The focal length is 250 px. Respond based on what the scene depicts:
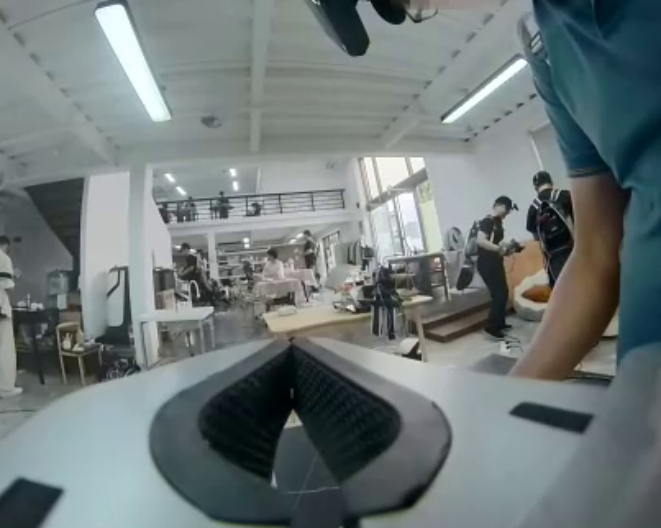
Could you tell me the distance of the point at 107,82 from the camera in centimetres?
123.5

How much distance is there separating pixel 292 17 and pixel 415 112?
197.2 centimetres

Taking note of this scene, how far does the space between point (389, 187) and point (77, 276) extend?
6.14 m

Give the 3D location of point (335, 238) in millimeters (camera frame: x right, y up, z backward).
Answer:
(116, 553, -5493)

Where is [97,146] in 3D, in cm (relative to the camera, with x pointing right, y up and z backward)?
(-269.8, 126.2, -188.0)

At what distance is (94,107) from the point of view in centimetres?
145.0

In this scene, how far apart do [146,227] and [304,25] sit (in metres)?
2.83

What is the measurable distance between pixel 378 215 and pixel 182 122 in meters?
4.11

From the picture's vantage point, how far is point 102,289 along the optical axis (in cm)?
270.7

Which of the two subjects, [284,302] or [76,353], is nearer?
[76,353]

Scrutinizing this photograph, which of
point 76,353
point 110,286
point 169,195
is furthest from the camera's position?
point 169,195

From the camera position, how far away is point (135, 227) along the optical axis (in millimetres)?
2429

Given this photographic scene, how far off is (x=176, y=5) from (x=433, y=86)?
2622 mm

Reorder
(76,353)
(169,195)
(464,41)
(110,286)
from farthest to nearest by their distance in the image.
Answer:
(169,195) > (110,286) > (76,353) > (464,41)

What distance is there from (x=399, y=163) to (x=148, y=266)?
4788mm

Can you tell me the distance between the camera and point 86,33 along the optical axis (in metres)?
0.71

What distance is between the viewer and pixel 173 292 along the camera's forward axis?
3304 mm

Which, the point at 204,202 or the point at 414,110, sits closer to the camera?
the point at 414,110

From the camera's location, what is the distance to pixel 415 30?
4.846 ft

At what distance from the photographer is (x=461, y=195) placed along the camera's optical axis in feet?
15.19

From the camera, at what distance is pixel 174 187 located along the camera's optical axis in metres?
3.92

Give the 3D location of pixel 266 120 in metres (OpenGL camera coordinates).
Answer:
(-0.725, 1.695, -2.535)

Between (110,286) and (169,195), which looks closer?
(110,286)
